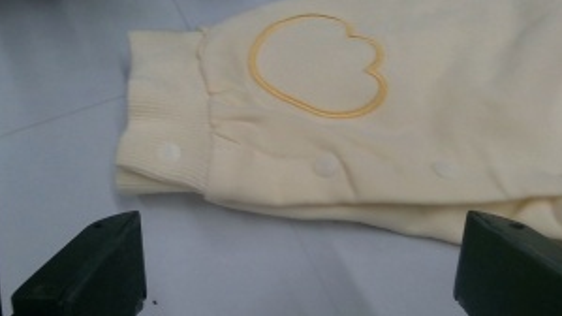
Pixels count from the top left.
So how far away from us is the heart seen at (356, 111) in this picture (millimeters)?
Maybe 164 millimeters.

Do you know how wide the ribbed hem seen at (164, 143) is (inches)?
Just about 1.1 inches.

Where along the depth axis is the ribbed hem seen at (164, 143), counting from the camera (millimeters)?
The ribbed hem seen at (164, 143) sits about 149 millimeters away.

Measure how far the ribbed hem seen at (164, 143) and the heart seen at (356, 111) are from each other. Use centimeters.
Somewhere around 7.7 centimeters.

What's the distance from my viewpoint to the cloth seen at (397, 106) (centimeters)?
Estimated at 16.6 centimeters.

